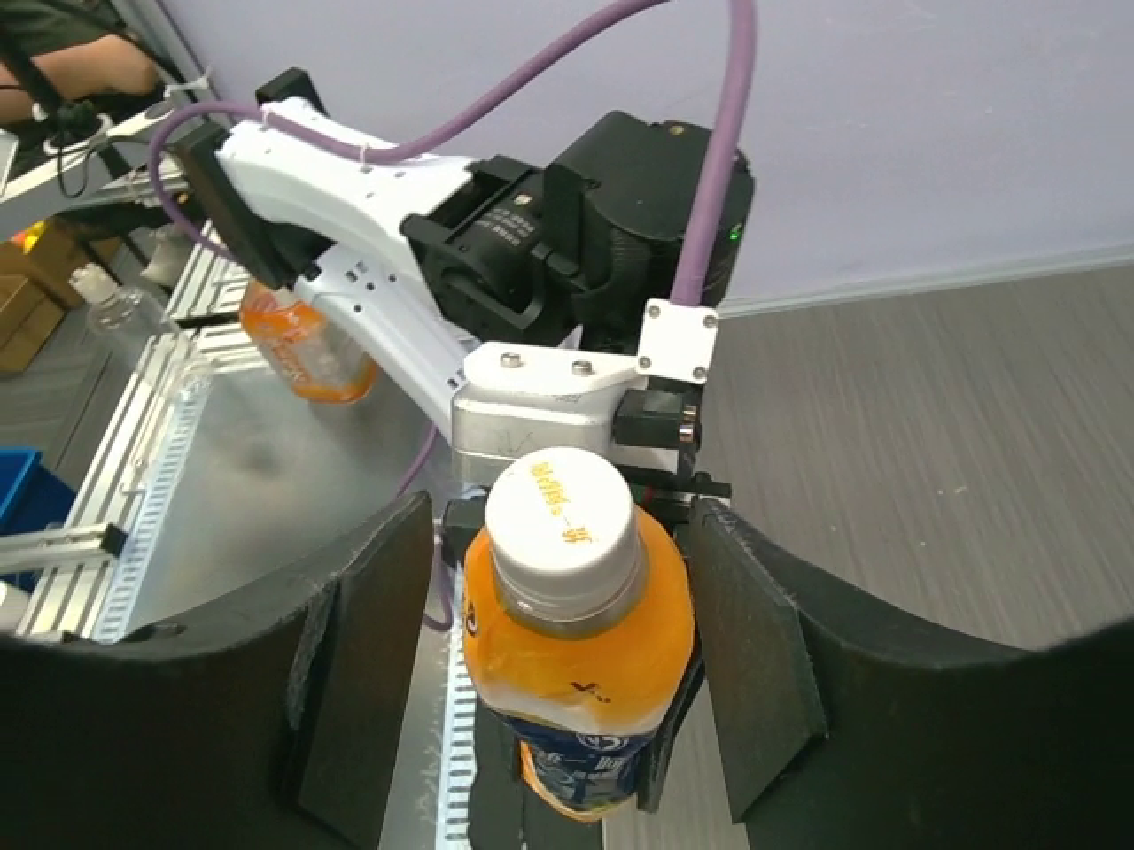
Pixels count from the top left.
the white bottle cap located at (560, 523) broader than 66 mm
No
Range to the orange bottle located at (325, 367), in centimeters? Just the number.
73.5
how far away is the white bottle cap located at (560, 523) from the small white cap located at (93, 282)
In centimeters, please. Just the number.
77.5
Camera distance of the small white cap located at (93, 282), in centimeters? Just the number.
70.8
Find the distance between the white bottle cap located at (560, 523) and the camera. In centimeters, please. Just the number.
13.1
